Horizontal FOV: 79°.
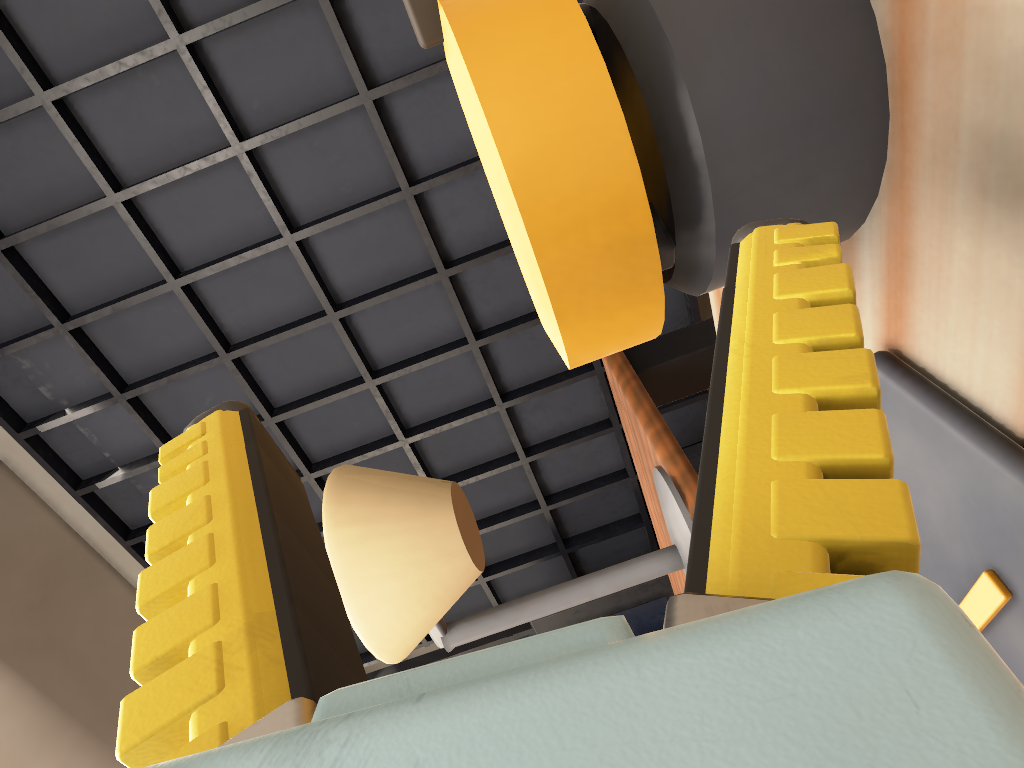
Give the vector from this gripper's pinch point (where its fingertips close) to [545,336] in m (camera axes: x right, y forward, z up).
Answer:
(0.121, 2.037, 0.163)

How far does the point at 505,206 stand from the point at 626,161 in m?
0.03

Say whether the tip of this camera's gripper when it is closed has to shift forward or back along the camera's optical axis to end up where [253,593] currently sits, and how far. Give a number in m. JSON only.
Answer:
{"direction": "back", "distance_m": 0.055}

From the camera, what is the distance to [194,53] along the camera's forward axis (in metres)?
1.59

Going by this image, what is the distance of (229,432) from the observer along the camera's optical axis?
127mm

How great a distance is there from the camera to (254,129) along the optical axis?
1.72m

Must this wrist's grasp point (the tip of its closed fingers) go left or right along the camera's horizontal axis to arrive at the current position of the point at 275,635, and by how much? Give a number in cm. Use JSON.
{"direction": "left", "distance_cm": 2.7}

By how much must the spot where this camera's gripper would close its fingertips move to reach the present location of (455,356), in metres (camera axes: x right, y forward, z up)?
(-0.193, 2.030, 0.093)

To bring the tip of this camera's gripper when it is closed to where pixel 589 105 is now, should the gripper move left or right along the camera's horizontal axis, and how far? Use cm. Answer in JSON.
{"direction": "right", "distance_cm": 2.2}

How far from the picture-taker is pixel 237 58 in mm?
1630

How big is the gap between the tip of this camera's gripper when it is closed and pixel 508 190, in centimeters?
4.5

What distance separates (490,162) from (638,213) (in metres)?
0.04

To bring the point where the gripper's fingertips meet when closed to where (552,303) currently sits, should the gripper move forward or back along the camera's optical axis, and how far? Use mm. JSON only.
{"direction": "forward", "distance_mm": 22}

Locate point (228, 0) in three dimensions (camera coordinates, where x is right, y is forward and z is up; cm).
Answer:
(-71.2, 156.4, 96.3)

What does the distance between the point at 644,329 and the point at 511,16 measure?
8.9cm

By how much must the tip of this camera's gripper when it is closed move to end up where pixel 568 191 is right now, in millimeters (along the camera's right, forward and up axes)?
(17, 7, 42)

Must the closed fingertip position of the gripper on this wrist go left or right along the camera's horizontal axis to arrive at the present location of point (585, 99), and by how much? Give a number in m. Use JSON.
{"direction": "right", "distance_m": 0.021}

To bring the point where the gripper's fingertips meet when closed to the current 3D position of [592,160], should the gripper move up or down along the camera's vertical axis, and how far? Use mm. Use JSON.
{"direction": "up", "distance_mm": 49}

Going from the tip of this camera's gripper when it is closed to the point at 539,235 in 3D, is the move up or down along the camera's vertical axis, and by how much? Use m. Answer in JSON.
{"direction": "up", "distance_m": 0.033}

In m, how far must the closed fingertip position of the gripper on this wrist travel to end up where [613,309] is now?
0.04
